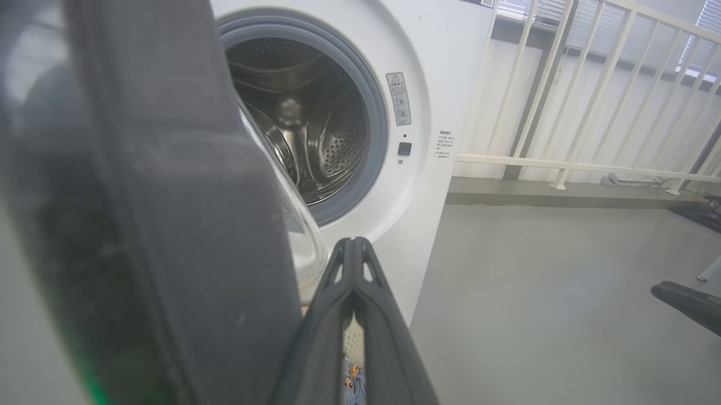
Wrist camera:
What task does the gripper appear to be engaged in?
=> Loading or unloading a washing machine
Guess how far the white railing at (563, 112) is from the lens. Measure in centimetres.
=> Roughly 127.7 cm
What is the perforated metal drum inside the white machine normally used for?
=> It is normally used to hold and tumble items while they are being cleaned.
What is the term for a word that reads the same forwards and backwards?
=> A palindrome
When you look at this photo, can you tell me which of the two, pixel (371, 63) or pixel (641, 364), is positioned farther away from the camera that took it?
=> Pixel (641, 364)
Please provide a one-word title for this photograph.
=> Laundry
